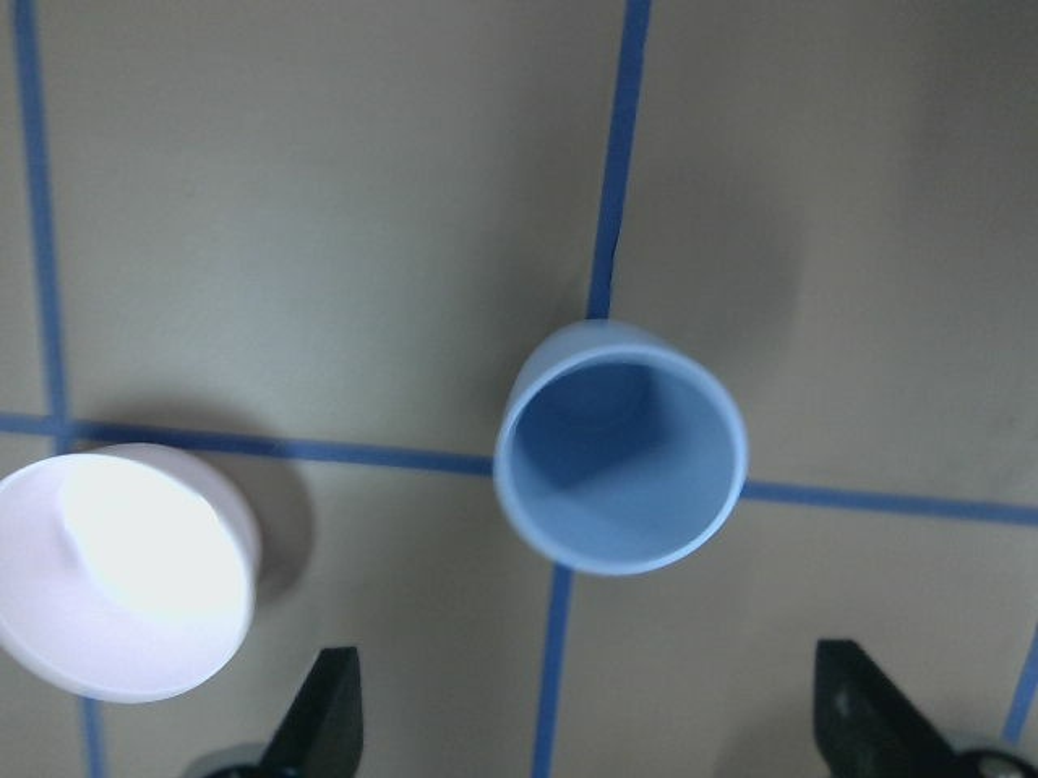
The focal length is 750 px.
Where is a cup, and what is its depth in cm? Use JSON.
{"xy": [621, 453], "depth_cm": 32.4}
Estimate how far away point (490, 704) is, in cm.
39.0
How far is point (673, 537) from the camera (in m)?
0.257
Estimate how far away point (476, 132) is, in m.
0.310
